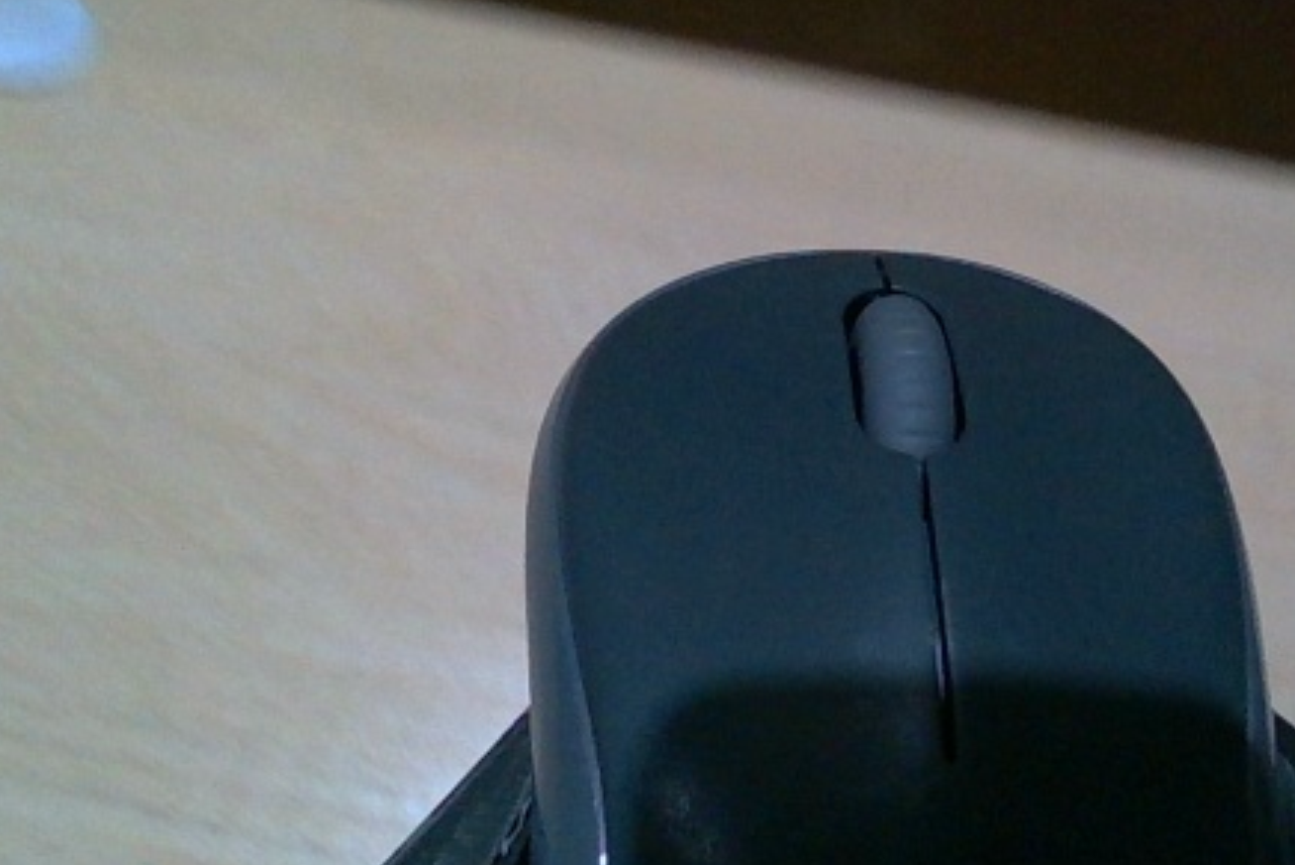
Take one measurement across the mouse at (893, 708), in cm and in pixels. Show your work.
Physical size: about 5.2 cm
Edges: (530, 708), (1269, 708)
Size in pixels = 1269 - 530 = 739 px
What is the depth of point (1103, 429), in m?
0.09
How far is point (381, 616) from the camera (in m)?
0.19
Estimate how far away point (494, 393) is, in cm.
21.0
